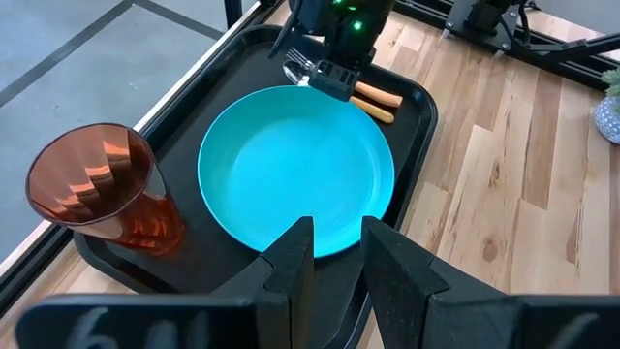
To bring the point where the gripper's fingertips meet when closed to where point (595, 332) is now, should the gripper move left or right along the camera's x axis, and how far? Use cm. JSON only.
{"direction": "right", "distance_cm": 2.3}

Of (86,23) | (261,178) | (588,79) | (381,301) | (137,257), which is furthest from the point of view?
(86,23)

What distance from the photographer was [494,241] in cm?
42.7

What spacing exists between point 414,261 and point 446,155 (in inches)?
17.90

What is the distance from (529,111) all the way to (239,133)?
0.499 metres

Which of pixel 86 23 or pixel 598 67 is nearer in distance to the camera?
pixel 598 67

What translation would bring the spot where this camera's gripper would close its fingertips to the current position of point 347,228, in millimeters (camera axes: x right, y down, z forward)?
(34, 46, 288)

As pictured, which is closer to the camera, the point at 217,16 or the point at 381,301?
the point at 381,301

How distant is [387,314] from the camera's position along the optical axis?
82 millimetres

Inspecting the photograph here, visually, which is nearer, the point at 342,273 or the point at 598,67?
the point at 342,273

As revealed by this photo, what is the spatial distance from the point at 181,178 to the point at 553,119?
619mm

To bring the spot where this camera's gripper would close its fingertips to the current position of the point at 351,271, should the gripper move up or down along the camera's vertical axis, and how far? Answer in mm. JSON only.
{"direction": "down", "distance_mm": 98}

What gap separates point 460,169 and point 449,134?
0.210ft

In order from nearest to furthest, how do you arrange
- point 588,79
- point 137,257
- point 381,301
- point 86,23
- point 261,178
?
point 381,301, point 137,257, point 261,178, point 588,79, point 86,23

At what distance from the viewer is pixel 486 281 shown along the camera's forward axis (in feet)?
1.312

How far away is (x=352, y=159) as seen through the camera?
454mm

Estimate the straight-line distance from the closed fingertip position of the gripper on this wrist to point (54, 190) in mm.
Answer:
263

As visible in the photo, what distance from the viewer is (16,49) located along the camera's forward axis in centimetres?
157.5

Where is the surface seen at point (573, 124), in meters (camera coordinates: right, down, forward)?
(0.458, -0.092, 0.543)

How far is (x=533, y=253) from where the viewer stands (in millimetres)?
424

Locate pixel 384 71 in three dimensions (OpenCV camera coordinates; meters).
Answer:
(0.119, -0.176, 0.519)

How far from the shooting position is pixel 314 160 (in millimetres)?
450

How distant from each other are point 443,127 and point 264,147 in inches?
11.43

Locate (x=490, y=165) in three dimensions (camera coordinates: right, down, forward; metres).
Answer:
(0.277, -0.019, 0.485)

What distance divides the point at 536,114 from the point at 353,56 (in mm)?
375

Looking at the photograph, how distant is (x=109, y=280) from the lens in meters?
0.354

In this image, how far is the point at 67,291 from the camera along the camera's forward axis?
345 millimetres
